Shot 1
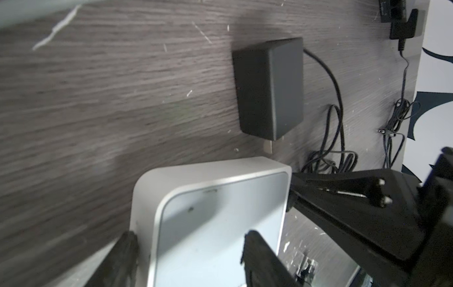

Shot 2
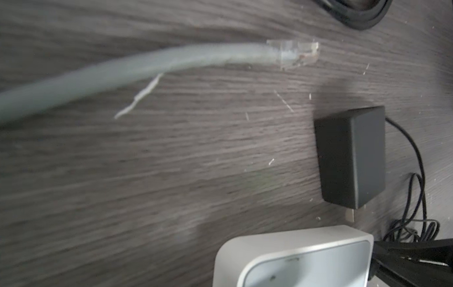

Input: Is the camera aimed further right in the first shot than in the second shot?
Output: yes
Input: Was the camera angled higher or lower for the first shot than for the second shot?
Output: lower
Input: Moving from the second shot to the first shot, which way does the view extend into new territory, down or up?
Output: down
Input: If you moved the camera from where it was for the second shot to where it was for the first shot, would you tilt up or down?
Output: down
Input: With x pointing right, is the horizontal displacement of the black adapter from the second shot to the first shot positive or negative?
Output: negative
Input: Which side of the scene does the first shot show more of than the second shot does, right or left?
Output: right
